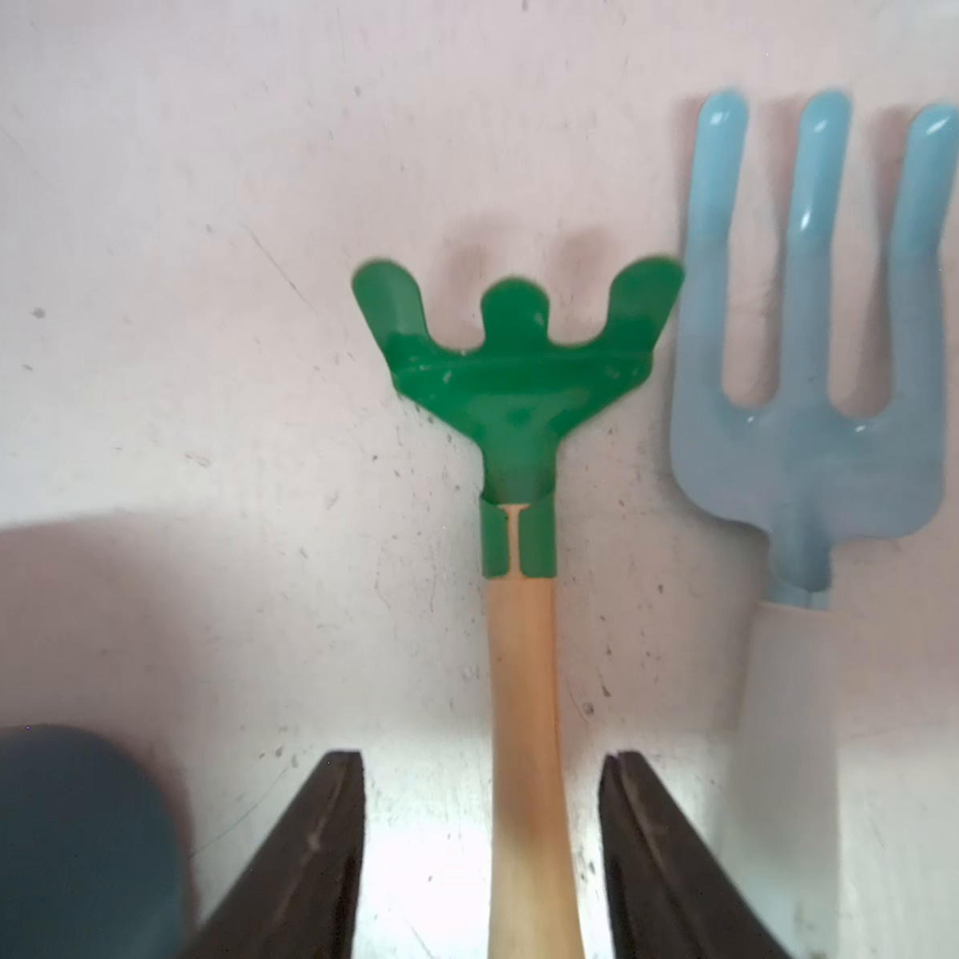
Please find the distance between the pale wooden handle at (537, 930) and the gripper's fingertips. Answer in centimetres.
4.6 cm, roughly.
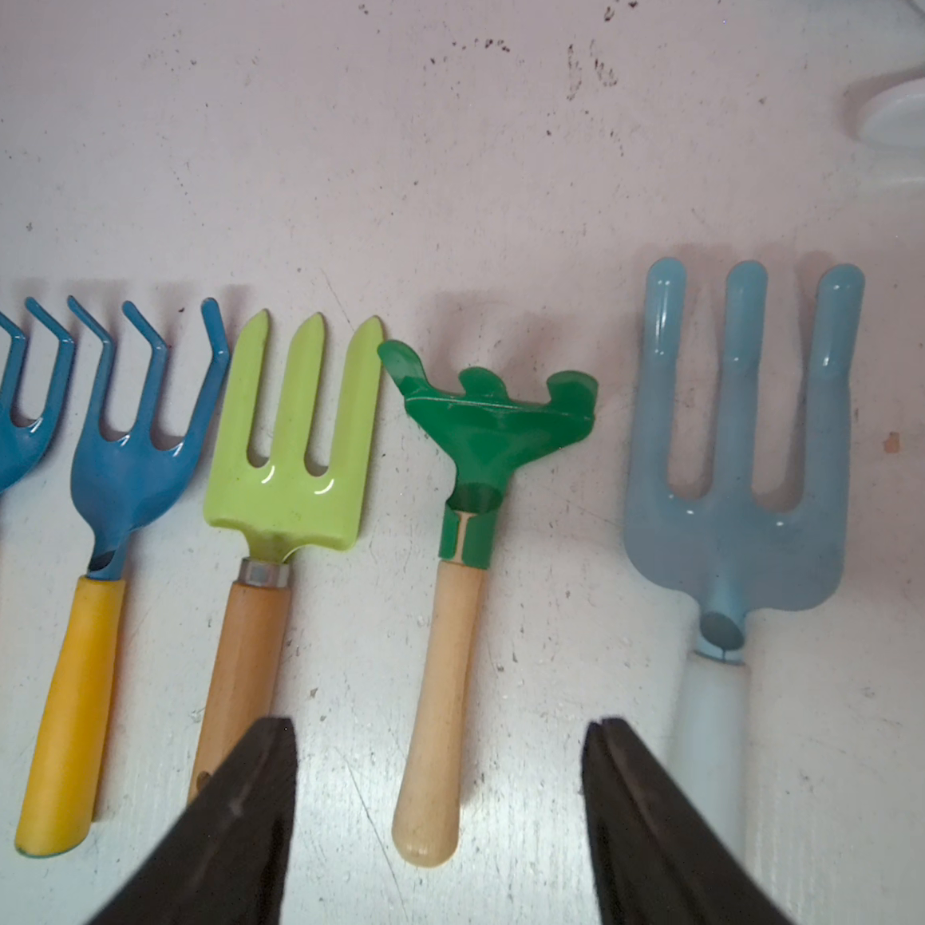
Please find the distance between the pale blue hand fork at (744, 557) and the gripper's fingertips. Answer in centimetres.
11.9 cm, roughly.
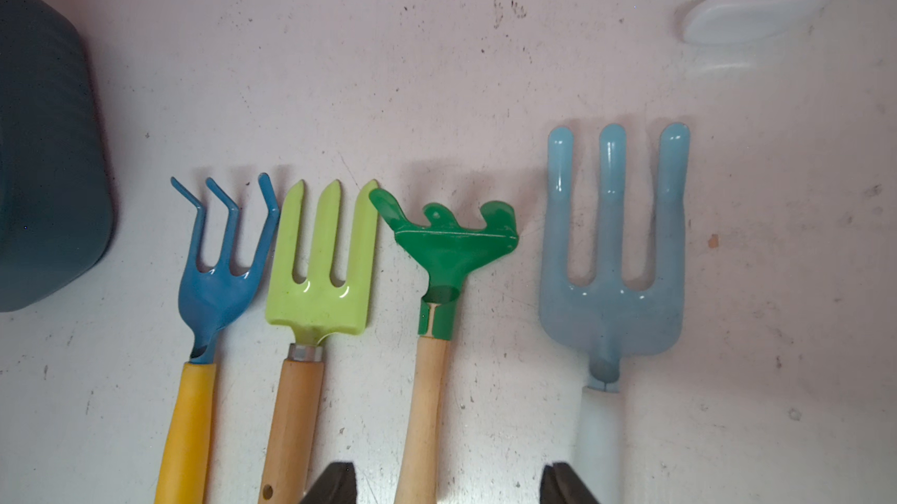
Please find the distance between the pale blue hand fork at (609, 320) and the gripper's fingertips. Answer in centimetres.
10.9 cm, roughly.
